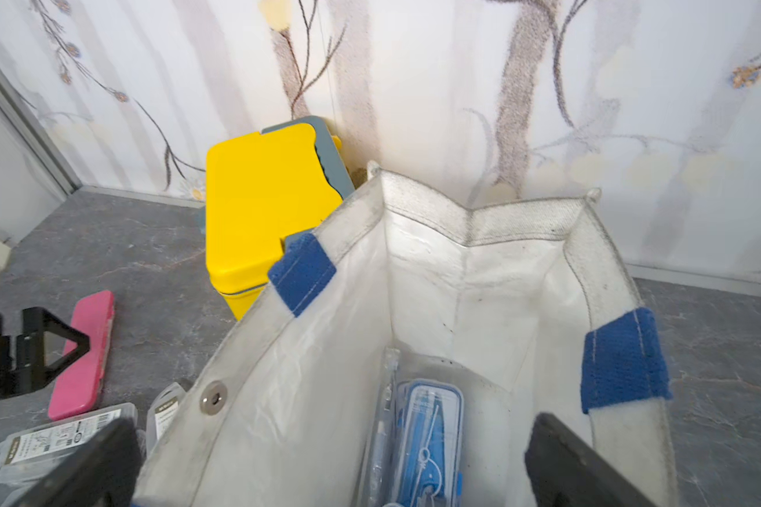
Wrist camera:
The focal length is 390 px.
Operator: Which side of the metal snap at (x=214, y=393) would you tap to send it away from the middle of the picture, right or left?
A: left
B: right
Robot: B: right
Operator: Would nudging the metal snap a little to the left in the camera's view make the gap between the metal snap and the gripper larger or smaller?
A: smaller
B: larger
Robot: B: larger
